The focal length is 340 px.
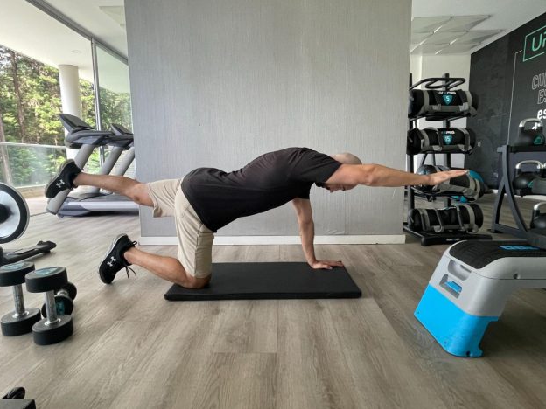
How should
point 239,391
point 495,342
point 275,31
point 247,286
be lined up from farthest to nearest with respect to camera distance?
point 275,31
point 247,286
point 495,342
point 239,391

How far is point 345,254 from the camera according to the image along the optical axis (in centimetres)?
278

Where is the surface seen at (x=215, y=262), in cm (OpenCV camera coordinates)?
(-44, 44, 257)

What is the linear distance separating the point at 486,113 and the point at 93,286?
25.8 feet

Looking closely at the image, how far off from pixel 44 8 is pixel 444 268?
5.92 metres

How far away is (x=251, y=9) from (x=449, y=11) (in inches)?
167

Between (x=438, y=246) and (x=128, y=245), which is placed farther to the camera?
(x=438, y=246)

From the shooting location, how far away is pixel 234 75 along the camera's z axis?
2969 millimetres

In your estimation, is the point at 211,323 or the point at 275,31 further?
the point at 275,31

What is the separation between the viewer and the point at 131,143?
4.70 meters

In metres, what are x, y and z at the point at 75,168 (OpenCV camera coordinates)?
(-1.32, -0.24, 2.26)

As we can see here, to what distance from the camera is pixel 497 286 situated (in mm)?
1275

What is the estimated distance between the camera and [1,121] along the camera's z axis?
15.1ft

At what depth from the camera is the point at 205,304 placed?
6.03ft

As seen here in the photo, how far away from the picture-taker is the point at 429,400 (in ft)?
3.58

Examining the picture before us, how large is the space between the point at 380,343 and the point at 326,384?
1.23ft

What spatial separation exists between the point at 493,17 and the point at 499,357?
6.48 m

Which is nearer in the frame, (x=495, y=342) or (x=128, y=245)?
(x=495, y=342)

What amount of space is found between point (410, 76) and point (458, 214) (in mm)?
1430

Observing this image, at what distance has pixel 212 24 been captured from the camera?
290 cm

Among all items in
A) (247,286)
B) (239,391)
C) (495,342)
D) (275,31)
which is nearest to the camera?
(239,391)

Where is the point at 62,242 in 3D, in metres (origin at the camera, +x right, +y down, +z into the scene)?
(-2.05, 0.37, 3.29)

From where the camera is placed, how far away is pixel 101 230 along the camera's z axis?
384 cm
